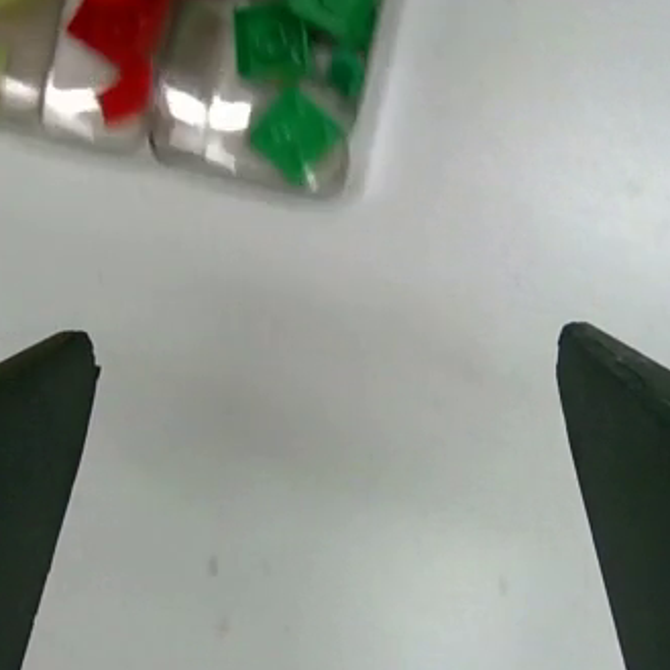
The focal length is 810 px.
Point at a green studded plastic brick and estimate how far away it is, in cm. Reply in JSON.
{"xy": [296, 133], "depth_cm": 33.7}
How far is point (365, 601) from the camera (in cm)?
35.2
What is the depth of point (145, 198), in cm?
36.6
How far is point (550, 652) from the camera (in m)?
0.34
